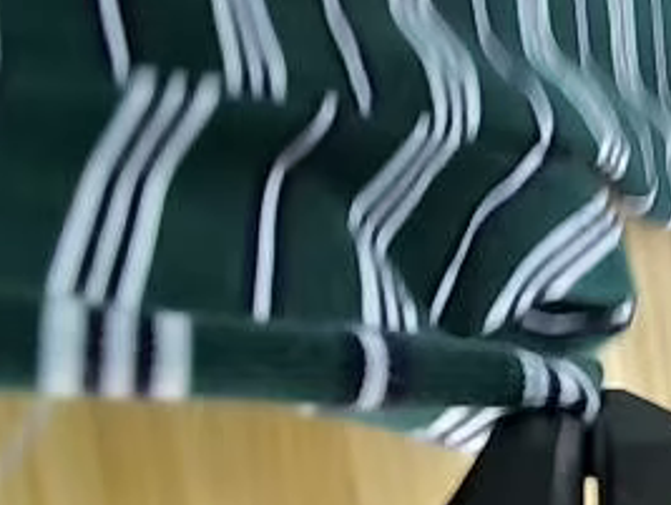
1. What distance separates pixel (x=106, y=202) from the camera?
Options: 79 millimeters | 122 millimeters
122 millimeters
2. Pixel (x=322, y=177) vs pixel (x=147, y=438): is the first one nearer the camera?
Options: No | Yes
No
3. Where along the depth axis is pixel (x=224, y=89), counting from the camera?
Options: 134 millimeters | 230 millimeters
134 millimeters
